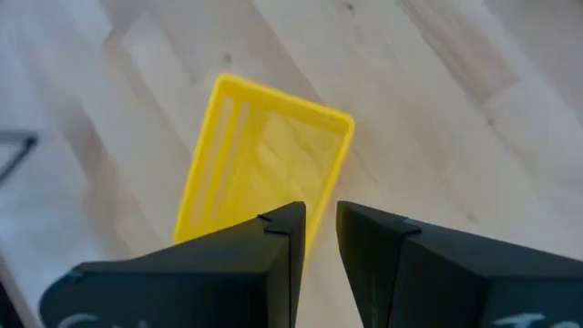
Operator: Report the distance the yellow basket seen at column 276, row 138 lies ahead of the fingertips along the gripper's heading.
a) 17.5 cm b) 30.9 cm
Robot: a
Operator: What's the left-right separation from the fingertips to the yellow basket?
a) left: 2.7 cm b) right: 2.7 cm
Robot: a
